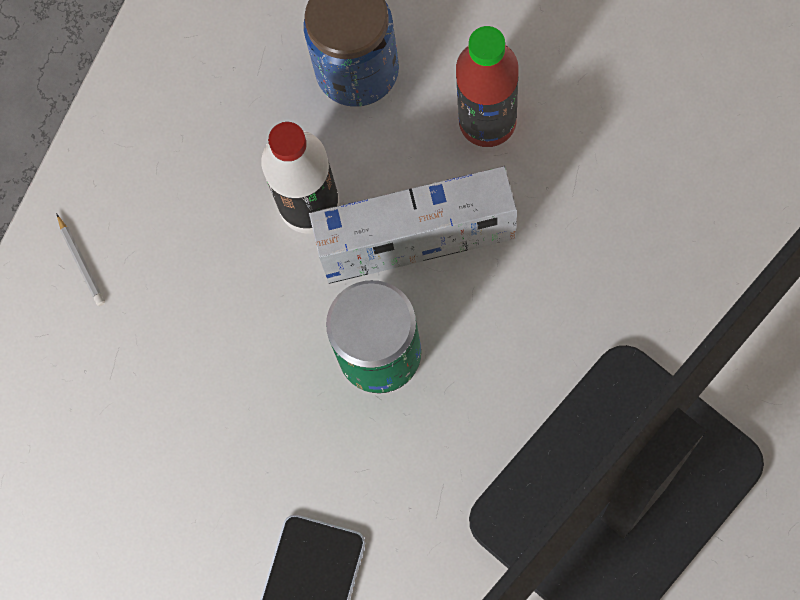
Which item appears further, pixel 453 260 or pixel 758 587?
pixel 453 260

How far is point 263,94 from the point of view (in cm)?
145.6

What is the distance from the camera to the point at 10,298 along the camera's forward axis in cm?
141.7

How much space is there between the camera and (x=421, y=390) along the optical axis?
1.372 meters

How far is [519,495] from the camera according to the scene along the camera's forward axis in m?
1.332

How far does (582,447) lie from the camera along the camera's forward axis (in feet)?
4.397

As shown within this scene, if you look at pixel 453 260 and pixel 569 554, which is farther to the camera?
pixel 453 260

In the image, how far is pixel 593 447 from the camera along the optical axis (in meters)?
1.340

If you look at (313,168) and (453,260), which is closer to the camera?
(313,168)

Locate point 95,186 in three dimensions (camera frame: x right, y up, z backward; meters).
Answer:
(-0.281, 0.105, -1.441)

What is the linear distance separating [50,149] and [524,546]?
0.571 meters

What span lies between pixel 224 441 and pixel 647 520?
0.372 metres

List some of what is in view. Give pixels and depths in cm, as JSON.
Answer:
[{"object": "pencil", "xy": [81, 263], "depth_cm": 141.4}, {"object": "jar", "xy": [352, 49], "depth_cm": 133.5}]

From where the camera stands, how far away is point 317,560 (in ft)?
4.360

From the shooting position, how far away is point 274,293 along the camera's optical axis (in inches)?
55.26

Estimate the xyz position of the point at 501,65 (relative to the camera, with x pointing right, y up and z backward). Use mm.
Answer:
(84, 195, -1295)

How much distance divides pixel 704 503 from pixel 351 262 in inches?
14.39

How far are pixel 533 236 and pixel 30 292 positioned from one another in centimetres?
45.9
